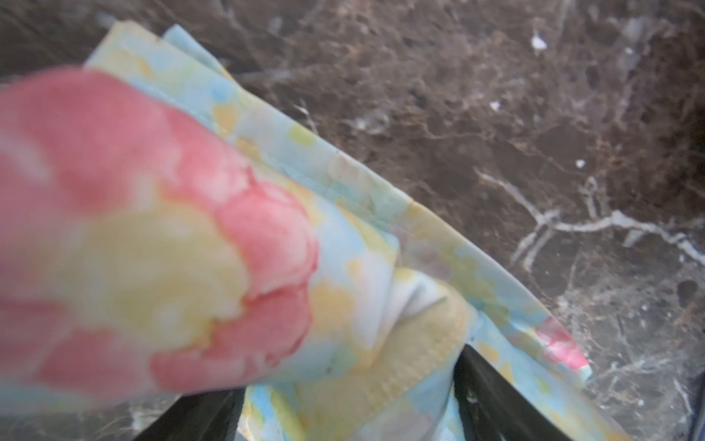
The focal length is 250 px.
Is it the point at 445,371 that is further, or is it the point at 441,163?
the point at 441,163

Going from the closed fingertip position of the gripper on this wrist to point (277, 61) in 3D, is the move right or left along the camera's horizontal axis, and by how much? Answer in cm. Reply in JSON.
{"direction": "left", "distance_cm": 2.6}

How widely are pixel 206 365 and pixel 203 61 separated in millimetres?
92

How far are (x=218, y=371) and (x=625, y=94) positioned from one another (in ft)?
0.664

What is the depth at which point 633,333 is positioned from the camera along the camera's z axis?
0.145 metres

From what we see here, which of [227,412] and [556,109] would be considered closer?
[227,412]

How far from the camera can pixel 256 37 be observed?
0.087 metres

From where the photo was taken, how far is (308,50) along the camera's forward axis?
9.1 cm

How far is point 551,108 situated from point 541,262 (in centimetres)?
6.9

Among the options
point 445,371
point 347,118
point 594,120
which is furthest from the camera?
point 594,120

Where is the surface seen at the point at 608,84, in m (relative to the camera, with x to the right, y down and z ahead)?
(0.122, -0.060, 0.116)

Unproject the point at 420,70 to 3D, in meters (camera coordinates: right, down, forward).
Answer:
(0.029, -0.056, 0.100)

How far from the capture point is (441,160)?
10.7 cm

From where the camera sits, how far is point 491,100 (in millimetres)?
107

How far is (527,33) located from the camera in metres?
0.105

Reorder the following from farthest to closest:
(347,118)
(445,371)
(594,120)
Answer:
(594,120) > (347,118) > (445,371)

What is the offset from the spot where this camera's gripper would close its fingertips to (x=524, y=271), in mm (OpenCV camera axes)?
(88, -26, 29)

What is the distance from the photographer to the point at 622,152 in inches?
4.87

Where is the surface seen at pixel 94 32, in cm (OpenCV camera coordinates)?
(-8.2, -5.6, 7.9)

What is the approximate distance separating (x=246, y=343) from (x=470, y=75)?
0.409 ft

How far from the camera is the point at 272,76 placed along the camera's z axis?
0.090 m

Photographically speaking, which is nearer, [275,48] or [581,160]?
[275,48]

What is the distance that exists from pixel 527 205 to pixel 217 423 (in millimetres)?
149

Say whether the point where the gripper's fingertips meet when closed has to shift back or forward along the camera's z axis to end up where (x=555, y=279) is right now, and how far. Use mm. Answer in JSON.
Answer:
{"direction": "forward", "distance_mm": 33}

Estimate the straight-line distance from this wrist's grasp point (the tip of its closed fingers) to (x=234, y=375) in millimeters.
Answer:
42

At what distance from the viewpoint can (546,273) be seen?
0.127 meters
